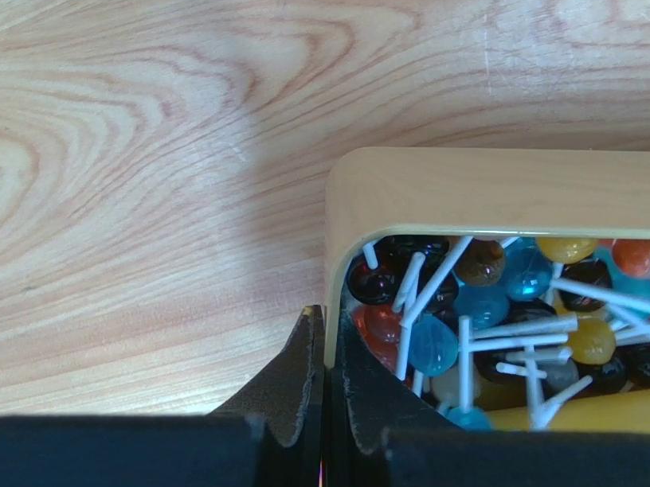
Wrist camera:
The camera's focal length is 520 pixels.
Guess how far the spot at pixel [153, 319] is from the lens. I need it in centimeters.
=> 18.2 centimeters
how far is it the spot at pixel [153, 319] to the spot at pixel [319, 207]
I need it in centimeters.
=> 7.2 centimeters
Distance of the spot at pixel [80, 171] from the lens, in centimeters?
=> 15.9 centimeters
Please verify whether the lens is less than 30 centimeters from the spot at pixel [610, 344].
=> yep
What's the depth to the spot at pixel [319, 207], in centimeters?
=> 16.3 centimeters
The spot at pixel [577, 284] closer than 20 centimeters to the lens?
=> yep
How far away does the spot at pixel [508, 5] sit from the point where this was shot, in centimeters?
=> 13.8 centimeters
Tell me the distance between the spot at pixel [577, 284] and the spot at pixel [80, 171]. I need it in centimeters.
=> 15.1 centimeters
